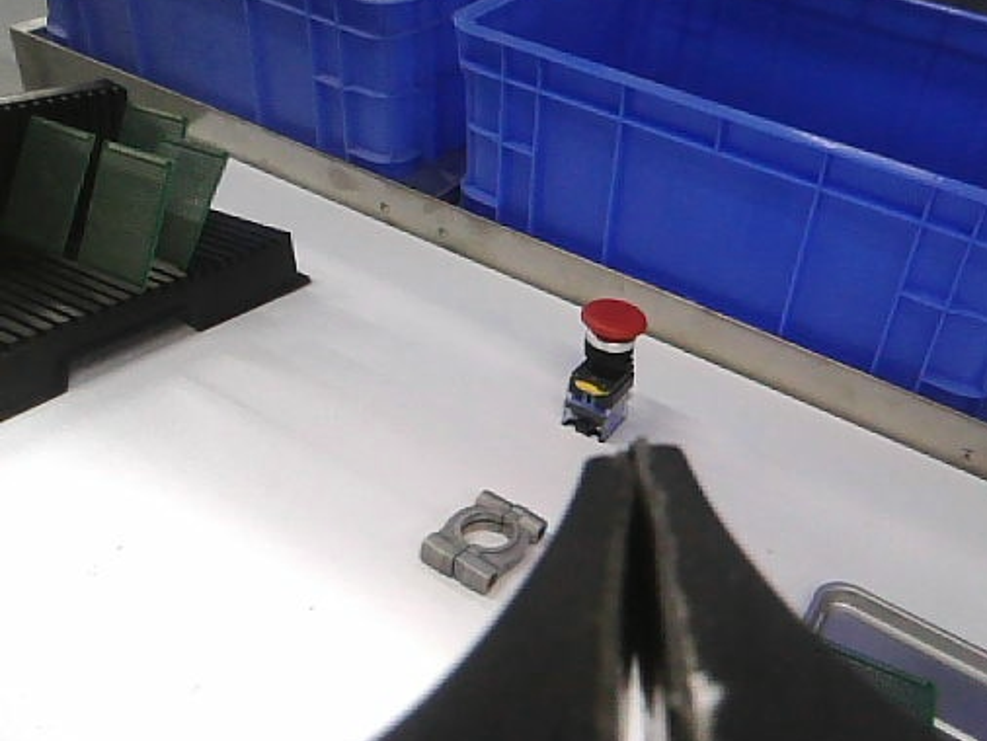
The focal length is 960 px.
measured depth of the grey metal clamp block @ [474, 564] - 447 millimeters
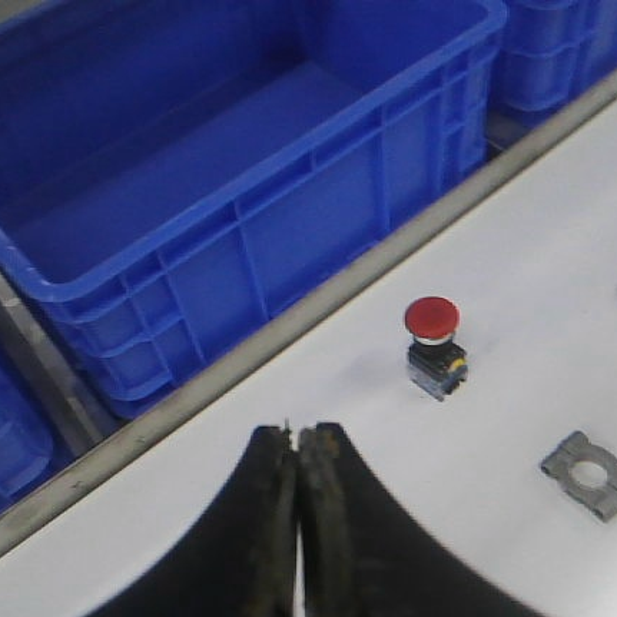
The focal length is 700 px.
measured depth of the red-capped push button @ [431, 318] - 490 millimeters
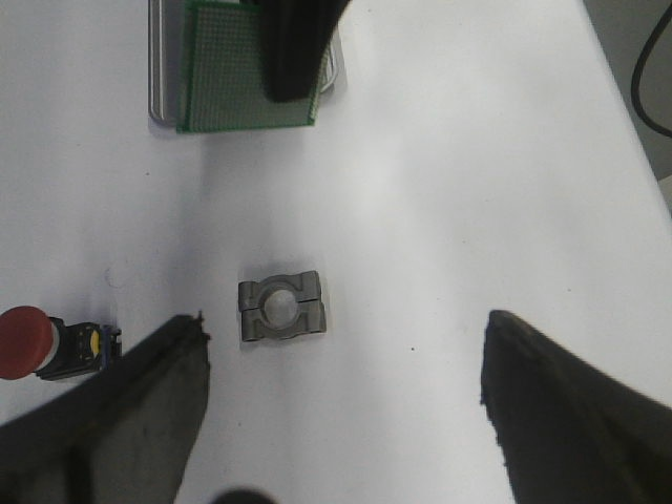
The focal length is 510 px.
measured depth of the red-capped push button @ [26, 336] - 274 millimeters
